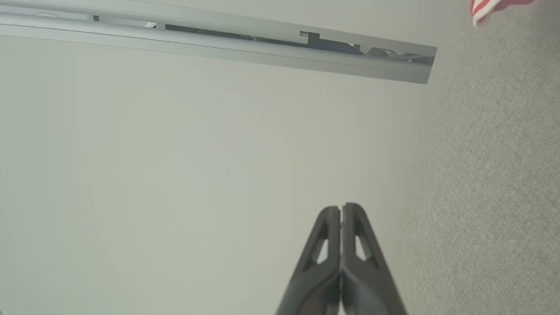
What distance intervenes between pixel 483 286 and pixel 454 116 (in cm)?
14.1

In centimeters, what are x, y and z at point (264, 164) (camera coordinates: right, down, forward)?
(-3.2, 1.5, 79.2)

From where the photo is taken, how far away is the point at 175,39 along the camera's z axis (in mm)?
703

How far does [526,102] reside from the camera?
0.633 feet

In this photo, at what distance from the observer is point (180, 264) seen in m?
0.942

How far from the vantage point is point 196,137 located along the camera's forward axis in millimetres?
781

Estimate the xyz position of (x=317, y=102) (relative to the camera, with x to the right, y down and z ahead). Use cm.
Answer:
(7.5, -10.9, 71.6)

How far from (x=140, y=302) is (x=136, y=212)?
31.6 centimetres

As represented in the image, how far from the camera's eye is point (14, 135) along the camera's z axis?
72.7 cm

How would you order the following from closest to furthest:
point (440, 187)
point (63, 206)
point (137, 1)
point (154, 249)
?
point (440, 187) → point (137, 1) → point (63, 206) → point (154, 249)

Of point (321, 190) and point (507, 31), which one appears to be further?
point (321, 190)

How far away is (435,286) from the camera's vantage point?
0.277m

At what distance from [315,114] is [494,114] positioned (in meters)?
0.511

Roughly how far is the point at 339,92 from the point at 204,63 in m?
0.259

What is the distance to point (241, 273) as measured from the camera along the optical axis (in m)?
0.938

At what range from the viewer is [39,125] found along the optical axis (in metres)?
0.721

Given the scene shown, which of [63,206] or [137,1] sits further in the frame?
[63,206]

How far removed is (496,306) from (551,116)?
11.7 centimetres

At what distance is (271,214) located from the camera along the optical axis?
0.848 meters

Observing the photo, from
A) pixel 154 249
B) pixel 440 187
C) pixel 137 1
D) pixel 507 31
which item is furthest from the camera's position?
pixel 154 249

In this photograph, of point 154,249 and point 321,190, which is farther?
point 154,249

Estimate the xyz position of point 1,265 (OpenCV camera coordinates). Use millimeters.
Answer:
(-609, 239, 857)

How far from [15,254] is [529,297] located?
985mm
